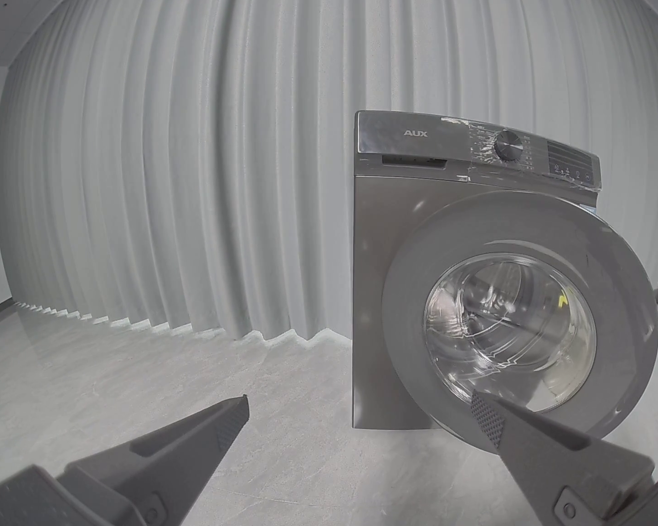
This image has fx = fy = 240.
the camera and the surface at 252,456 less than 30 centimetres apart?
No

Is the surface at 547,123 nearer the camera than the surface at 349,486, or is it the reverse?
The surface at 349,486

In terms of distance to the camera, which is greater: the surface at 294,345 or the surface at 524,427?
The surface at 294,345

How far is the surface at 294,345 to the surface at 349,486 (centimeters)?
70.3 centimetres

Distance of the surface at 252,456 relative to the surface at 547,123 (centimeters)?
179.1 centimetres

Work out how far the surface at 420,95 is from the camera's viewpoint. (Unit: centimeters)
82.6 centimetres

